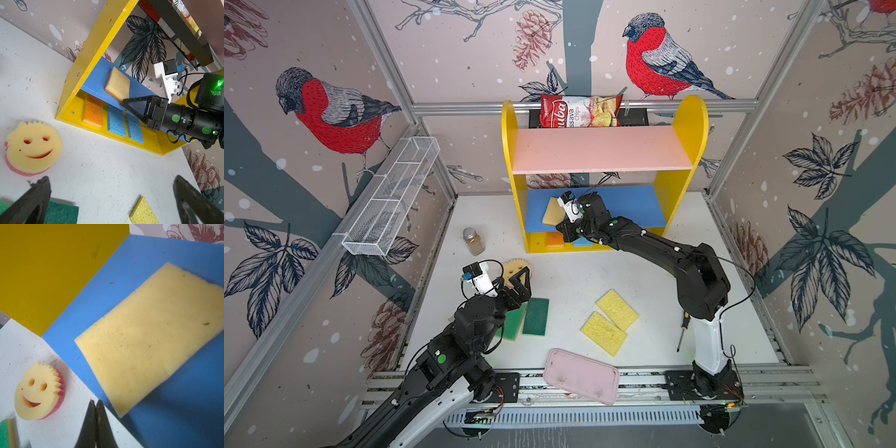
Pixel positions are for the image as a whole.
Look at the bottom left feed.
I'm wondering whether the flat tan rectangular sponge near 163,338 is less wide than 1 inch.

no

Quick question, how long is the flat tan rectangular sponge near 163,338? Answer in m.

0.130 meters

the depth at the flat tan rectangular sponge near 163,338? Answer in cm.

10.4 centimeters

